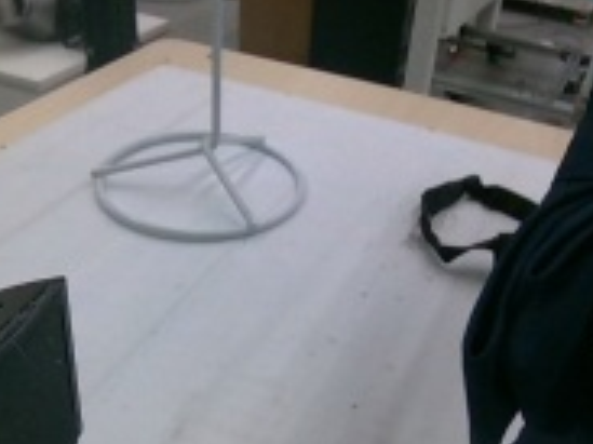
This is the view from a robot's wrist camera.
What depth would a depth sensor at the camera report for the cloth at (575, 328)? Answer in centimetres. Digits only.

13.3

Can you tell if the surface at (50, 134) is closer to the camera than the surface at (558, 393)?

No

Estimate depth: the surface at (452, 157). Answer in centimetres. Digits only.

53.1

When you look at this photo, can you tell me which of the two, the surface at (79, 108) or the surface at (367, 66), is positioned farther away from the camera that took it?

surface at (367, 66)

